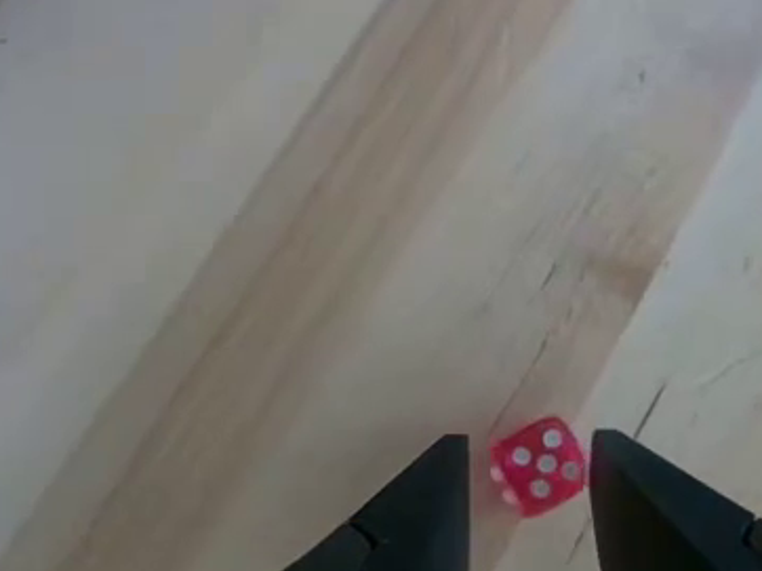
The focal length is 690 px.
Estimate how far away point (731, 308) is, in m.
0.14
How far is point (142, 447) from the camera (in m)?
0.12
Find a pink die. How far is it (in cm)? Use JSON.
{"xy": [535, 456], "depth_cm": 11.5}
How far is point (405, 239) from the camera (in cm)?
13.1
